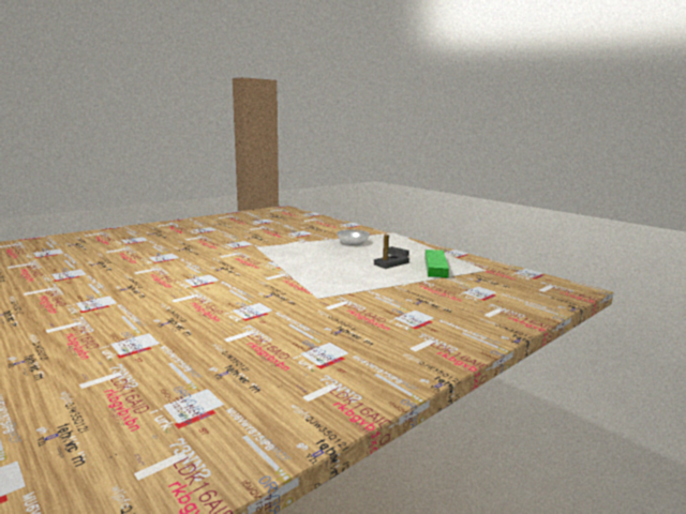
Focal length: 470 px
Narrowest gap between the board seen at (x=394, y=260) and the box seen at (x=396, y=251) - 0.019m
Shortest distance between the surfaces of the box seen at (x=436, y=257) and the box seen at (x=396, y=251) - 0.036m
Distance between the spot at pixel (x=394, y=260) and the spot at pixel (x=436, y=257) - 0.091m
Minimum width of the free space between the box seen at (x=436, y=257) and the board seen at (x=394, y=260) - 0.035m
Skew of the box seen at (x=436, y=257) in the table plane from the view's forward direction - 6 degrees
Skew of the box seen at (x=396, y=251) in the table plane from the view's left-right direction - 38 degrees
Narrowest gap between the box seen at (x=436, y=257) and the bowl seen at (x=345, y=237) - 0.157m
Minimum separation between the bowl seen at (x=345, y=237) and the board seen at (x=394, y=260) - 0.119m
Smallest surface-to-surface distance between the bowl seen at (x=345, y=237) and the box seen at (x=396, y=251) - 0.073m
